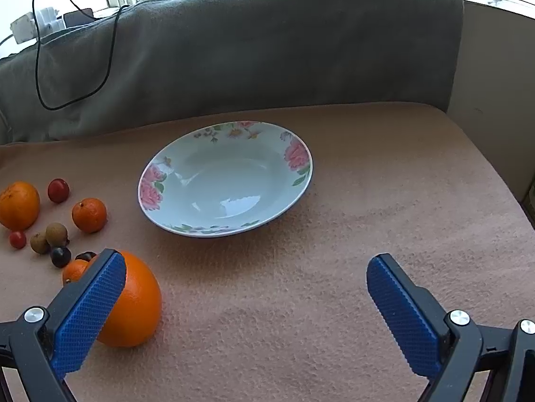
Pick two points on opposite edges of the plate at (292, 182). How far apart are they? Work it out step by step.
Real size: about 17.5 cm
Edge pixels: (137, 200), (311, 159)
Size in pixels = sqrt((311 - 137)^2 + (200 - 159)^2) = 179 px
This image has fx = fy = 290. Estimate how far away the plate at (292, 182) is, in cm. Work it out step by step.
Depth = focal length * real size / size in pixels = 290 * 17.5 / 179 = 28.4 cm
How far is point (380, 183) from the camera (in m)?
0.278
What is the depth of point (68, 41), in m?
0.345
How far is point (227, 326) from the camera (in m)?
0.186
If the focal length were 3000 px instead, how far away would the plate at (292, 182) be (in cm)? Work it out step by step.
Depth = focal length * real size / size in pixels = 3000 * 17.5 / 179 = 293.3 cm
